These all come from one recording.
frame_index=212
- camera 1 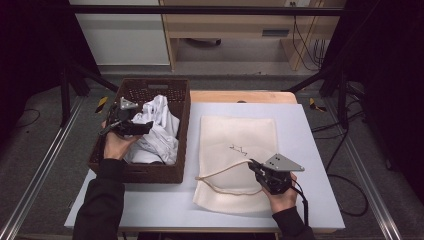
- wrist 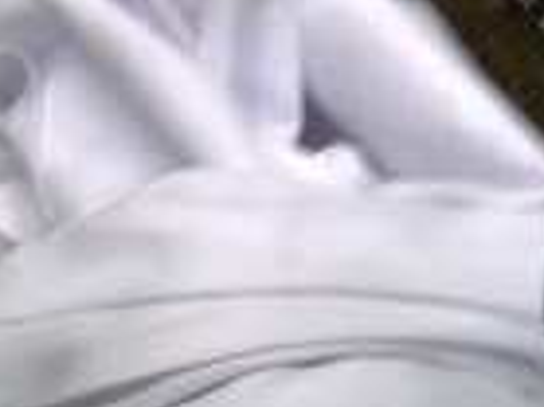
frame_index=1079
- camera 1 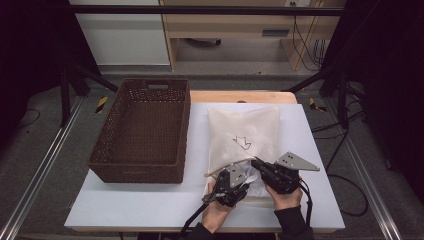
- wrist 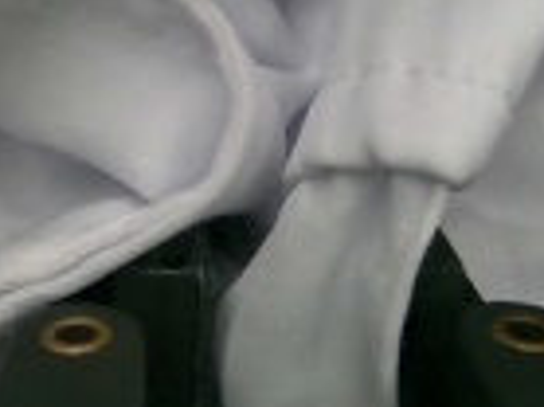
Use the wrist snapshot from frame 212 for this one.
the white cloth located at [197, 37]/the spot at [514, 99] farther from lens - The spot at [514, 99]
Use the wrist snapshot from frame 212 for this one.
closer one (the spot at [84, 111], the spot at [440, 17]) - The spot at [84, 111]
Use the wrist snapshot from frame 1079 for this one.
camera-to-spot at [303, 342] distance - 82mm
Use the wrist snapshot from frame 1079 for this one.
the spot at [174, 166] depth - 89mm
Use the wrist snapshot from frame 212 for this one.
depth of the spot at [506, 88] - 250mm
